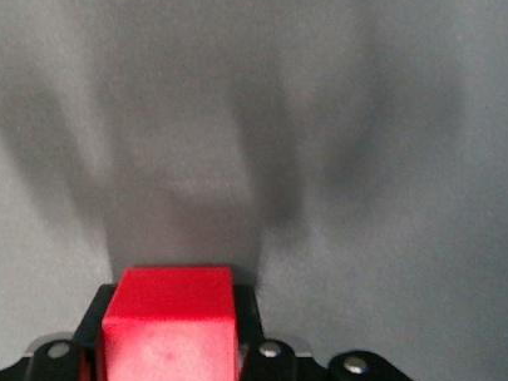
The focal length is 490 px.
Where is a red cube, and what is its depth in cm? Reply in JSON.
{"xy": [171, 346], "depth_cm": 12.1}
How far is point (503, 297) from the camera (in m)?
0.161
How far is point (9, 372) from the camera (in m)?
0.117
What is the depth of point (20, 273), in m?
0.161
